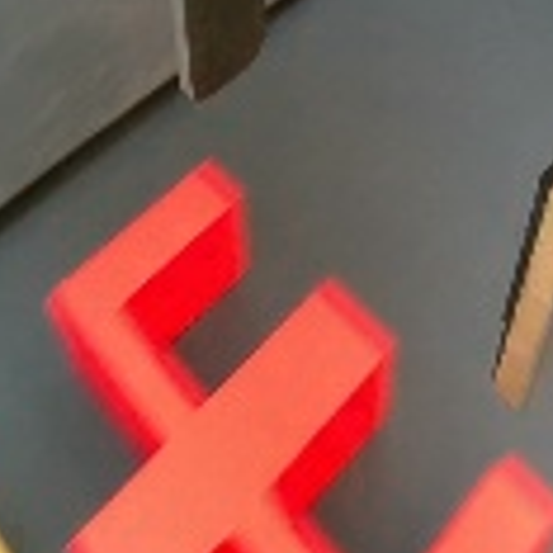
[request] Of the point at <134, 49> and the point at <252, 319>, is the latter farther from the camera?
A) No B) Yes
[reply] A
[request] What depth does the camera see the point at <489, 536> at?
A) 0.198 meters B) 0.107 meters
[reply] A
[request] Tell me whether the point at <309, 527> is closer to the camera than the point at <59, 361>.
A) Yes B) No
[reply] A
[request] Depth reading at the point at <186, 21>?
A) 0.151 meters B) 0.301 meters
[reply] A
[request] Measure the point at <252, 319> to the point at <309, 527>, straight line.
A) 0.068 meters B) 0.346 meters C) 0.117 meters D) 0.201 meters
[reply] A
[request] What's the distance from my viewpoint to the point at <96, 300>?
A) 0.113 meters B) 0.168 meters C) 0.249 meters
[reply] C
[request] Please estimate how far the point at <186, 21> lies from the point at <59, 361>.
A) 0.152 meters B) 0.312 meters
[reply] A
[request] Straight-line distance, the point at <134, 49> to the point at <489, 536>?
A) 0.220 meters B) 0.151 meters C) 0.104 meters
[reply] A
